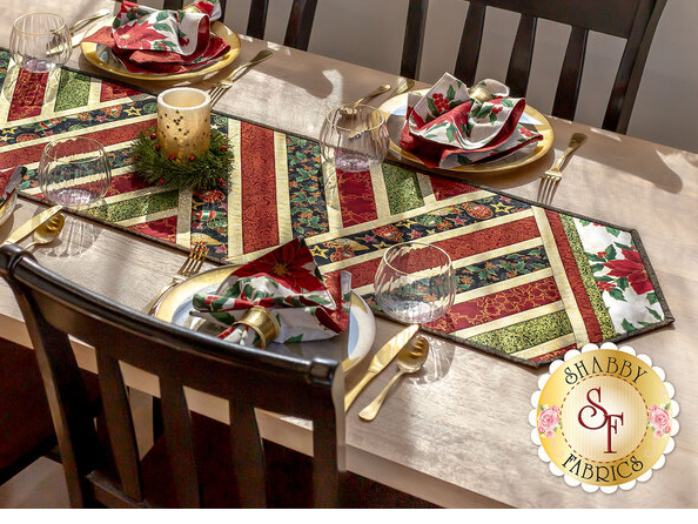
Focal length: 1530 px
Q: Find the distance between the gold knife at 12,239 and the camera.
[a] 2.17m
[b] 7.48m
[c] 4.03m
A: a
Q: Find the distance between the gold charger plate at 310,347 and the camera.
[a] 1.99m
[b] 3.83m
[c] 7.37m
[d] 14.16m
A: a
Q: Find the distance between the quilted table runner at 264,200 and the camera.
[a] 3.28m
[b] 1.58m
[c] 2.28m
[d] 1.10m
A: c
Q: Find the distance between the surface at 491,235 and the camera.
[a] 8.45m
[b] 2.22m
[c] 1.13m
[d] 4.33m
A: b
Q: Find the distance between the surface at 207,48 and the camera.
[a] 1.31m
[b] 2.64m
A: b
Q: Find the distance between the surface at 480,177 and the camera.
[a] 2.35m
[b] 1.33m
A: a
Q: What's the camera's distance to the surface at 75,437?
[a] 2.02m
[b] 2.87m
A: a
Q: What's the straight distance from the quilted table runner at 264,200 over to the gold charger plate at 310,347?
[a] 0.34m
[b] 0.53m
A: a
